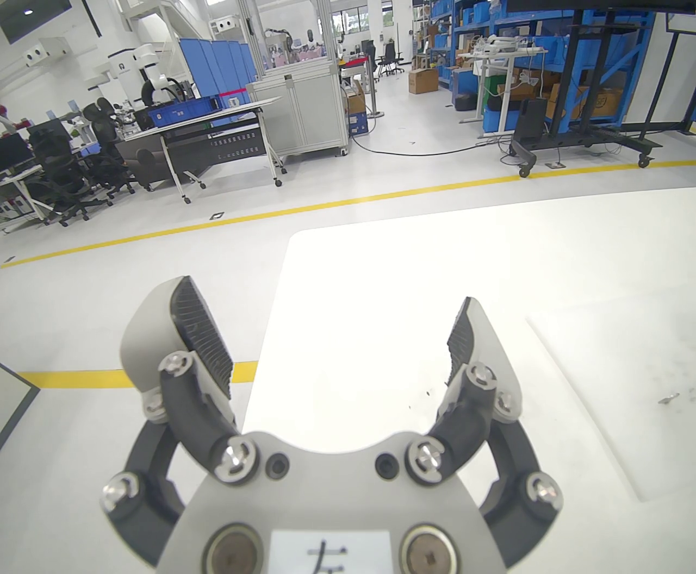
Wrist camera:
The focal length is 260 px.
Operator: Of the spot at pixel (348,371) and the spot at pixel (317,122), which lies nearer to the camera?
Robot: the spot at pixel (348,371)
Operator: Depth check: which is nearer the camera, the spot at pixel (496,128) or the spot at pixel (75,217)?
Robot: the spot at pixel (496,128)
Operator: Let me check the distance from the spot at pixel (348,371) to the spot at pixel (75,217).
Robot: 15.6ft
